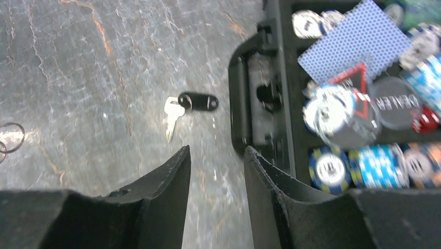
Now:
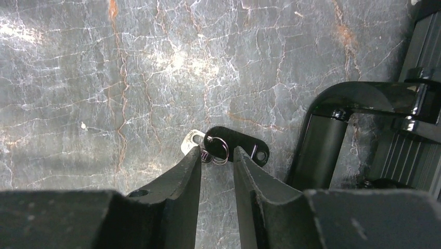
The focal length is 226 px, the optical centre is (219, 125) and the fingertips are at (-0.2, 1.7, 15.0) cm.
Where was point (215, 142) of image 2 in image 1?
[184, 100]
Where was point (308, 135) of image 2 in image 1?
[230, 78]
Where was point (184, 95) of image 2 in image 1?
[159, 81]
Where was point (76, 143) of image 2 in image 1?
[102, 126]
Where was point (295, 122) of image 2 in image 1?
[225, 77]
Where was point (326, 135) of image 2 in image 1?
[238, 74]
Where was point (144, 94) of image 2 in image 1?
[136, 87]
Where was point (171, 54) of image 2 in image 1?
[146, 63]
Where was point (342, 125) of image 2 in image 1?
[244, 65]
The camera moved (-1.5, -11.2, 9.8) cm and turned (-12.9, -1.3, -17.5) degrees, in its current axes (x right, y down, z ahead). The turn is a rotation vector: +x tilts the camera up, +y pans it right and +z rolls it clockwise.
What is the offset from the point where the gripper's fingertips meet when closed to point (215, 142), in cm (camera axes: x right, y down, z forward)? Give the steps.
Same point in image 1: (184, 100)
Lens distortion: small
With the camera's turn undone = (184, 100) rotated by (12.9, 1.3, 17.5) degrees = (205, 38)
Disparity in y = 38 - 142 = -104 px
Pixels from centre = 38 - 125 = -87 px
Depth = (focal length · move down - pixels from centre · move ahead) / disparity = (226 · (-11.2) - (-87) · 9.8) / (-104) = (-2531.2 - (-852.6)) / (-104) = -1678.6 / (-104) = 16.1 cm
Right of the camera = (x - centre x) · depth / focal length = (215 - 219) · 16.1 / 226 = -0.3 cm
Down from the camera = (y - centre y) · depth / focal length = (142 - 125) · 16.1 / 226 = 1.2 cm
Offset = (right, down, depth) - fingertips = (-0.3, 1.2, 16.1) - (-0.2, 1.7, 15.0) = (-0.1, -0.5, 1.1) cm
Between the fingers? maybe
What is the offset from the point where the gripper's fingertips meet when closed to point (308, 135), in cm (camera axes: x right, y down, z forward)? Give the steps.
Same point in image 1: (230, 78)
Lens distortion: small
With the camera's turn undone = (230, 78) rotated by (12.9, 1.3, 17.5) degrees = (259, 29)
Disparity in y = 29 - 135 = -106 px
Pixels from centre = 29 - 125 = -96 px
Depth = (focal length · move down - pixels from centre · move ahead) / disparity = (226 · (-11.2) - (-96) · 9.8) / (-106) = (-2531.2 - (-940.8)) / (-106) = -1590.4 / (-106) = 15.0 cm
Right of the camera = (x - centre x) · depth / focal length = (308 - 219) · 15.0 / 226 = 5.9 cm
Down from the camera = (y - centre y) · depth / focal length = (135 - 125) · 15.0 / 226 = 0.7 cm
Offset = (right, down, depth) - fingertips = (5.9, 0.7, 15.0) - (-0.2, 1.7, 15.0) = (6.1, -1.0, 0.0) cm
Between the fingers? no
